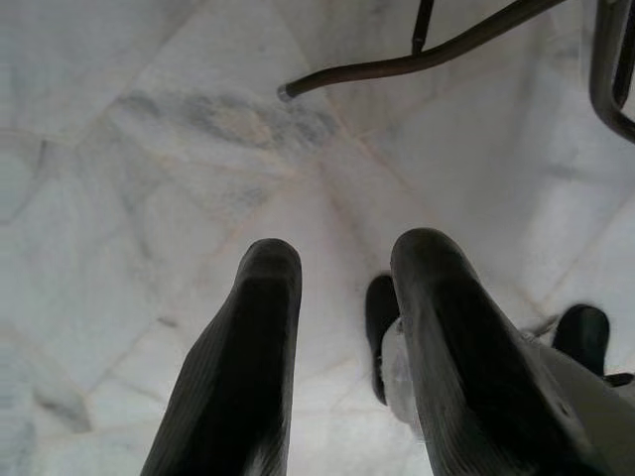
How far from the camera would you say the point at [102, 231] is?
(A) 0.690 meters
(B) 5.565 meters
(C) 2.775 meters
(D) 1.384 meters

(A) 0.690 meters

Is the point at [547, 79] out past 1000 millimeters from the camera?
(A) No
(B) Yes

(A) No

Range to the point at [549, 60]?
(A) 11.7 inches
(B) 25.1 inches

(B) 25.1 inches

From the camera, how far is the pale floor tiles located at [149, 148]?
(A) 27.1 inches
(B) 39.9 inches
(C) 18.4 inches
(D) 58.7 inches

(A) 27.1 inches

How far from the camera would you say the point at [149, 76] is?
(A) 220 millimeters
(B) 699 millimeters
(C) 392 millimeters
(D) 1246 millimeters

(B) 699 millimeters

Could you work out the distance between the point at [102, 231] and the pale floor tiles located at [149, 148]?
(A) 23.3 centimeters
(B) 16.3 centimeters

(B) 16.3 centimeters

